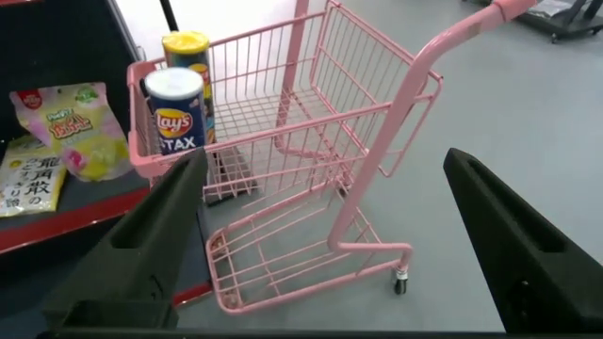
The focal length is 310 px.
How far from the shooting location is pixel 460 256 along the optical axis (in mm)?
1136

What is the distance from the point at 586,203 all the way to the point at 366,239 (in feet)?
3.243

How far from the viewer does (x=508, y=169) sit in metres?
1.433

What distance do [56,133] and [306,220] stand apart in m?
0.814

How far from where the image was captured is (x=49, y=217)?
62.8 centimetres

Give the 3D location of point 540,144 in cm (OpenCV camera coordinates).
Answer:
(121.0, -13.0, 153.1)

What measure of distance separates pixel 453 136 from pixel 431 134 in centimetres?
11.0

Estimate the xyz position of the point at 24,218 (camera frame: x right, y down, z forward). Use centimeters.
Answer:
(-54.6, 9.7, 62.2)

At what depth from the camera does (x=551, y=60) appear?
2087mm

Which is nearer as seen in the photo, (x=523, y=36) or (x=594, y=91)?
(x=594, y=91)

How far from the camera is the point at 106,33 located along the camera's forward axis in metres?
0.700

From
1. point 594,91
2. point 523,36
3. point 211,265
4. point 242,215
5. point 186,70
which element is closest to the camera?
point 186,70

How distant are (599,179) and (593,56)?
1.282m

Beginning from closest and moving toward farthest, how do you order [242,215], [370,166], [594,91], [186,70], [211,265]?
[186,70], [370,166], [211,265], [242,215], [594,91]

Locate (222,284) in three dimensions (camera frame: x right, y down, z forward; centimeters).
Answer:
(-24.0, 36.7, 99.0)

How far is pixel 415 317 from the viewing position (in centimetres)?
99.5

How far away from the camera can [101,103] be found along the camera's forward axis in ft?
1.955

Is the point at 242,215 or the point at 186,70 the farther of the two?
the point at 242,215

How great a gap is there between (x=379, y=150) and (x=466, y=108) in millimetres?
1479

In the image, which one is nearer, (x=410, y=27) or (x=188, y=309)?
(x=188, y=309)

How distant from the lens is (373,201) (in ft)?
4.252

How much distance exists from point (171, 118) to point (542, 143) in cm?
179.7

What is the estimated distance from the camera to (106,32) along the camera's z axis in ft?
2.291
